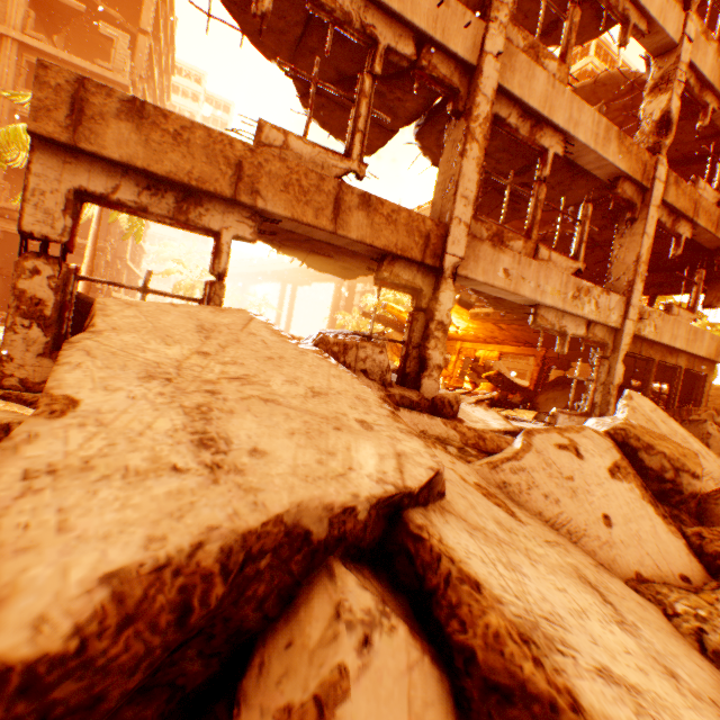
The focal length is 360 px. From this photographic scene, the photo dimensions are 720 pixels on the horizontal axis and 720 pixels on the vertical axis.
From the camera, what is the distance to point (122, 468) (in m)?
1.38

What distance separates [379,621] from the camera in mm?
1503

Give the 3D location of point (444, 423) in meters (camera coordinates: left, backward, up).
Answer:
(-1.19, -5.05, -0.89)

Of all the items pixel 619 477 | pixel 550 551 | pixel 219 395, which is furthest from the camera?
pixel 619 477

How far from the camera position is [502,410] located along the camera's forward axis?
11008 mm

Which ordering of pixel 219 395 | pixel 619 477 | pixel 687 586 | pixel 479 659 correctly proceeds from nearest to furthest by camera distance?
pixel 479 659
pixel 219 395
pixel 687 586
pixel 619 477

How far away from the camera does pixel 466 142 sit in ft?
17.5

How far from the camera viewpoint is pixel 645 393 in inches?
348

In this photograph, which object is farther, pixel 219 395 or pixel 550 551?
pixel 550 551

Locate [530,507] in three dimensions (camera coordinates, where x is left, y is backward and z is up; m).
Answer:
(-1.71, -3.61, -1.48)

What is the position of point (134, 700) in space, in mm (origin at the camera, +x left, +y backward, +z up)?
(791, -1263, -1194)

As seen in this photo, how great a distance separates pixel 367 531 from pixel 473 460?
9.55ft

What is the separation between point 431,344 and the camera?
5.52 m

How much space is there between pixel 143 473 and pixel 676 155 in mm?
15831

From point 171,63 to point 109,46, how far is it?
12406mm

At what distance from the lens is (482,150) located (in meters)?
5.49

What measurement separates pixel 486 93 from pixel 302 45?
10.2ft

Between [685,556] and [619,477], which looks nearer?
[685,556]

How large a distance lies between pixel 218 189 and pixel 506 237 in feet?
15.2

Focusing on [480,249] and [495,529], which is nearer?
[495,529]

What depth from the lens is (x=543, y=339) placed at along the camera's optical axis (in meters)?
13.4

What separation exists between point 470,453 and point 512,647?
3.25 metres

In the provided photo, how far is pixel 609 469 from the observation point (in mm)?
4172
